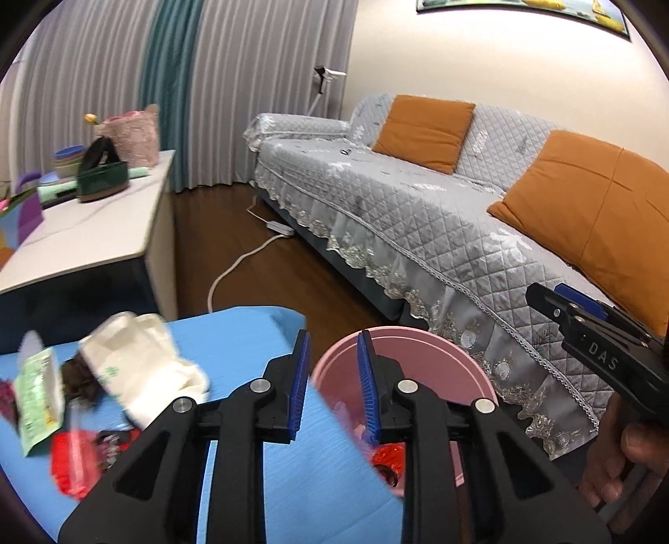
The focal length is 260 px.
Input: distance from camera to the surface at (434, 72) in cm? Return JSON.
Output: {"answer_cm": 111.2}
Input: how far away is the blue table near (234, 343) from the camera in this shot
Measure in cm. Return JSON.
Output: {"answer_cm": 26.3}
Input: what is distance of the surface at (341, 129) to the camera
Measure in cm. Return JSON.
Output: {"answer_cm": 163.3}
